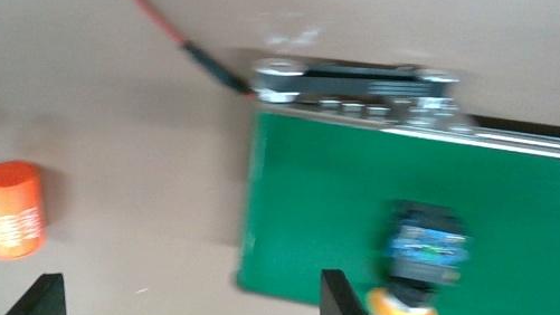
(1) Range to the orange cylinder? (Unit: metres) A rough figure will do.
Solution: 0.37 meters
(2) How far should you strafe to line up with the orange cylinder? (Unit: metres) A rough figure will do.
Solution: left 0.18 meters
